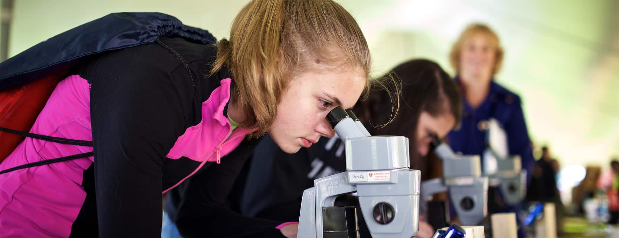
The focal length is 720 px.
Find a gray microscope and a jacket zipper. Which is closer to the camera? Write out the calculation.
Gray microscope: pixel (458, 184), depth ≈ 206.4 cm
Jacket zipper: pixel (207, 159), depth ≈ 161.9 cm
Comparison: 161.9 < 206.4
Closer to the camera: jacket zipper
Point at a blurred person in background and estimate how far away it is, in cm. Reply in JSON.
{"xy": [486, 103], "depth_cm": 309.4}
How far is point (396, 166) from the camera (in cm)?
138.7
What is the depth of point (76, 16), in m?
2.509
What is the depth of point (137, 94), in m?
1.326
